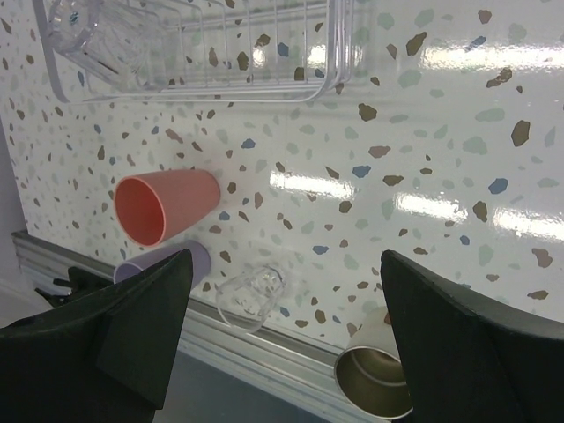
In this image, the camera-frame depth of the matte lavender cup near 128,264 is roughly 41.4 cm.
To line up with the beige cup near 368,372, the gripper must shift right.
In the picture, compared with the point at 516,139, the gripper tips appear lower.
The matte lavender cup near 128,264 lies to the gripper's left.
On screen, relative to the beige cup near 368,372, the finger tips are higher.
